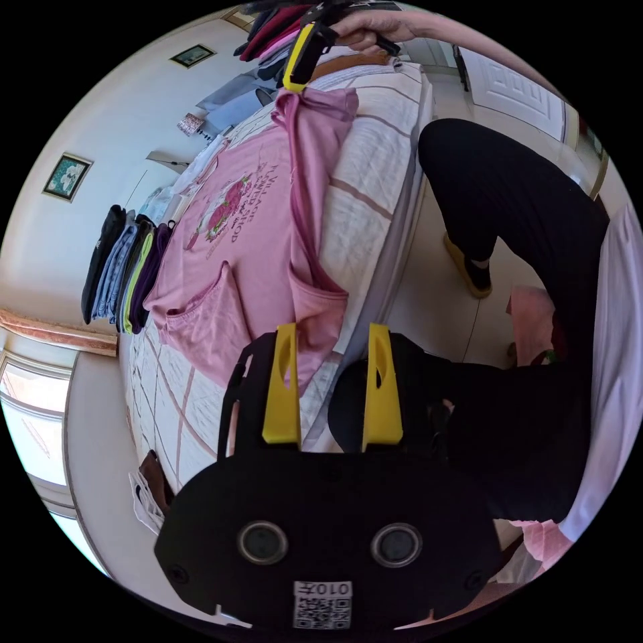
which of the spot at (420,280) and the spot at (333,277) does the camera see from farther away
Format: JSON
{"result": "spot at (420,280)"}
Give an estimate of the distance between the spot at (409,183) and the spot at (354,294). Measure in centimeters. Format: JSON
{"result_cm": 20.4}
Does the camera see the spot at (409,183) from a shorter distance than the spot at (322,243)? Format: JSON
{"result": false}
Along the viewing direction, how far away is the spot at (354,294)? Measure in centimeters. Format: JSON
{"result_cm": 20.4}
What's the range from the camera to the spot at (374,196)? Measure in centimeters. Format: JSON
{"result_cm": 19.1}
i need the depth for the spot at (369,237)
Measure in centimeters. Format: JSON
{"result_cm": 19.8}
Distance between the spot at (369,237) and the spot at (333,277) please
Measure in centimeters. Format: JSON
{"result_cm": 6.8}
